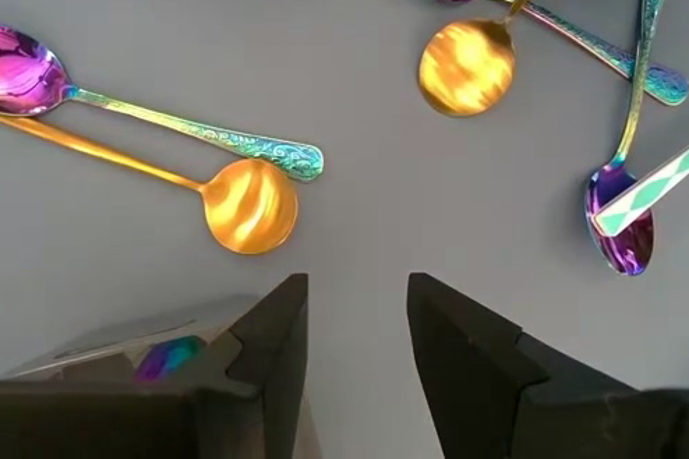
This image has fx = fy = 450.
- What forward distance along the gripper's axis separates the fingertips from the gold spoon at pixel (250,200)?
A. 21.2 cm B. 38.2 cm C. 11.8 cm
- C
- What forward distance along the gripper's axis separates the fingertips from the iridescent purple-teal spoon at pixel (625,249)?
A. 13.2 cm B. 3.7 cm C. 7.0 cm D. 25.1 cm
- A
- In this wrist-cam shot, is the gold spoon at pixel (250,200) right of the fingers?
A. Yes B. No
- B
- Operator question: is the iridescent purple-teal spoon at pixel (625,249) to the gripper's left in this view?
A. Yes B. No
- B
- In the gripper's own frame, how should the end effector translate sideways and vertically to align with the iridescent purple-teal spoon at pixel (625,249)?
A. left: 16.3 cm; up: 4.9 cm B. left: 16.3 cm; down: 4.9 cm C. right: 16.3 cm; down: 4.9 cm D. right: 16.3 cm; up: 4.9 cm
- C
